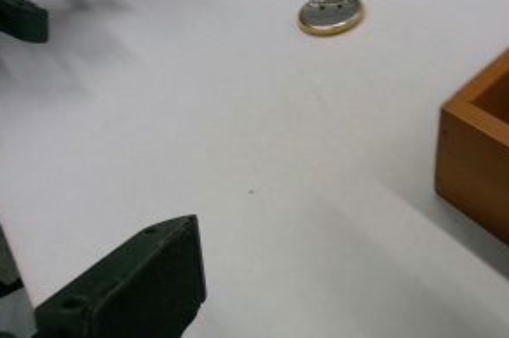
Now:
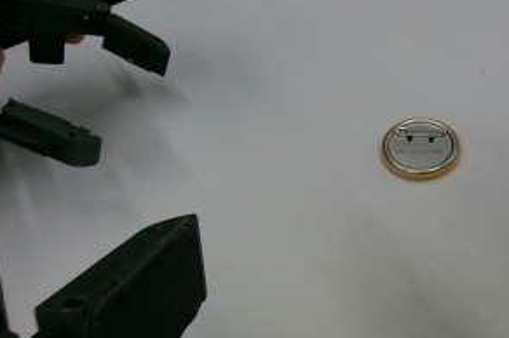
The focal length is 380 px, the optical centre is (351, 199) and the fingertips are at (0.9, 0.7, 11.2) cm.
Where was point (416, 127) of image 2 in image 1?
[327, 0]
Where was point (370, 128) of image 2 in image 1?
[288, 6]
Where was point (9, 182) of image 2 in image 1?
out of view
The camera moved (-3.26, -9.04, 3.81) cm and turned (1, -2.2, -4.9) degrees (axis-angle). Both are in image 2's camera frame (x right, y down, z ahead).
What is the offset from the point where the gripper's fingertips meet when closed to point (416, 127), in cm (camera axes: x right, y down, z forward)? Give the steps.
In image 1: (327, 0)
Lens distortion: small
Without the rotation = (327, 0) rotated by (-1, 2.2, 4.9) degrees = (358, 8)
Shift in y = 8 - 127 = -119 px
Pixels from centre = 8 - 199 = -191 px
Depth = (focal length * move down - pixels from centre * move ahead) / shift = (380 * (-9.04) - (-191) * 3.81) / (-119) = (-3435.2 - (-727.71)) / (-119) = -2707.49 / (-119) = 22.8 cm
Right of the camera = (x - centre x) * depth / focal length = (416 - 351) * 22.8 / 380 = 3.9 cm
Down from the camera = (y - centre y) * depth / focal length = (127 - 199) * 22.8 / 380 = -4.3 cm
From the fingertips = (right, down, depth) - fingertips = (3.9, -4.3, 22.8) - (0.9, 0.7, 11.2) = (3.0, -5.0, 11.6) cm
Between the fingers? no
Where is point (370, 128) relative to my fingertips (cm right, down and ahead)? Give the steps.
In image 1: (288, 6)
Lens distortion: small
Without the rotation = (288, 6) rotated by (-1, 2.2, 4.9) degrees = (320, 11)
Shift in y = 11 - 128 = -117 px
Pixels from centre = 11 - 199 = -188 px
Depth = (focal length * move down - pixels from centre * move ahead) / shift = (380 * (-9.04) - (-188) * 3.81) / (-117) = (-3435.2 - (-716.28)) / (-117) = -2718.92 / (-117) = 23.2 cm
Right of the camera = (x - centre x) * depth / focal length = (370 - 351) * 23.2 / 380 = 1.2 cm
Down from the camera = (y - centre y) * depth / focal length = (128 - 199) * 23.2 / 380 = -4.3 cm
From the fingertips = (right, down, depth) - fingertips = (1.2, -4.3, 23.2) - (0.9, 0.7, 11.2) = (0.3, -5.0, 12.0) cm
Between the fingers? no
